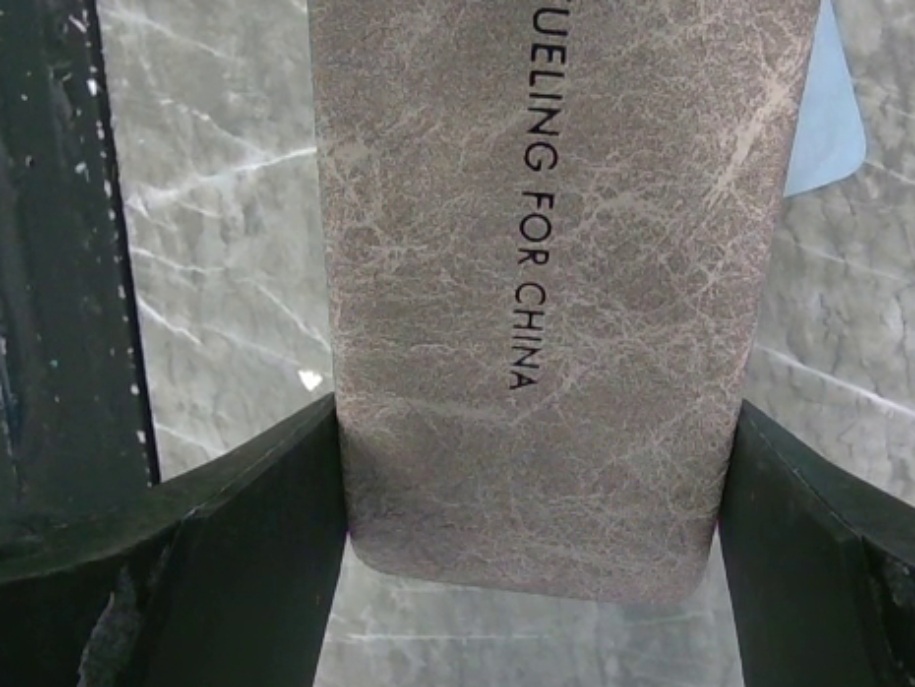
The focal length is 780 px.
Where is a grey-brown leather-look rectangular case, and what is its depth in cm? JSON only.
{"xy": [565, 38], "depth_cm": 9.7}
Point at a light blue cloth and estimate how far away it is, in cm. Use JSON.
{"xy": [831, 146], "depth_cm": 26.6}
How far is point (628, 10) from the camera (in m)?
0.095
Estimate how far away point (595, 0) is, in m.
0.095
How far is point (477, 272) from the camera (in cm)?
11.3
